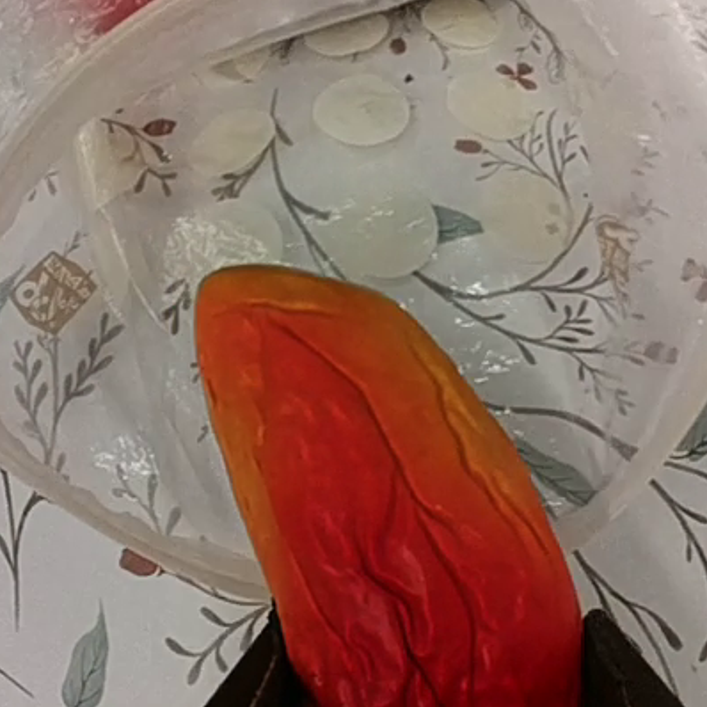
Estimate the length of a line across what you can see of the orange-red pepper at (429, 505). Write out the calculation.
Real size ≈ 4.2 cm
Edge pixels: (260, 559), (528, 474)
Size in the image = sqrt((528 - 260)^2 + (559 - 474)^2) = 281 px
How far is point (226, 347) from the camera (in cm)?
9.4
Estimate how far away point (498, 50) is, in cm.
19.3
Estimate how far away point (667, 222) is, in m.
0.17
